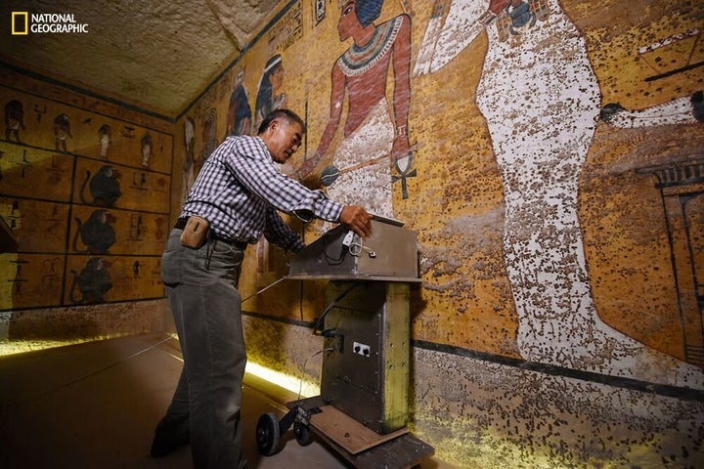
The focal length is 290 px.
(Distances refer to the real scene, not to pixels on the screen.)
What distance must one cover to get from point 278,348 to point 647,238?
264cm

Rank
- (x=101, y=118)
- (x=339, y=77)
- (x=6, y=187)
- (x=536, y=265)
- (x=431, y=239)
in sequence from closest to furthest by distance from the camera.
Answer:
(x=536, y=265) < (x=431, y=239) < (x=339, y=77) < (x=6, y=187) < (x=101, y=118)

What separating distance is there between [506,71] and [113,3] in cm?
395

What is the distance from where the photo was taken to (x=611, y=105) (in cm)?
119

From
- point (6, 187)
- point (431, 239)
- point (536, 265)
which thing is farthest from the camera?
point (6, 187)

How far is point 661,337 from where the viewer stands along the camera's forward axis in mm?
1044

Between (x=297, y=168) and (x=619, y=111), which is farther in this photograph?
(x=297, y=168)

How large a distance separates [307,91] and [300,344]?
223 centimetres

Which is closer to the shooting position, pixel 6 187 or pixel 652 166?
pixel 652 166

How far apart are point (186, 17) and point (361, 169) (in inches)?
115

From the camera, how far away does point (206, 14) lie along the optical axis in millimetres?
3207

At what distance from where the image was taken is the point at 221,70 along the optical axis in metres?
4.07

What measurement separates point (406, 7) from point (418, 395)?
7.97 ft

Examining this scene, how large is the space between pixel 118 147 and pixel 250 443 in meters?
4.88

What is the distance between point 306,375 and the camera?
7.75 feet

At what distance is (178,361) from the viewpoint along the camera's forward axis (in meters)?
3.16

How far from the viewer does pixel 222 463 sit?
3.93 ft

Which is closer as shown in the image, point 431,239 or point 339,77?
point 431,239

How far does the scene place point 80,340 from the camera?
4.06 m

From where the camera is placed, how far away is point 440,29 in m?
1.75

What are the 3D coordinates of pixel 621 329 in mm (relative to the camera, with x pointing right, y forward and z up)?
(1029, 1119, -364)

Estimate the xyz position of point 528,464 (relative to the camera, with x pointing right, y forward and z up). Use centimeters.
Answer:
(77, 127, -100)

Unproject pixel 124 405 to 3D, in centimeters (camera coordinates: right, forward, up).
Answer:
(-167, 215, -126)
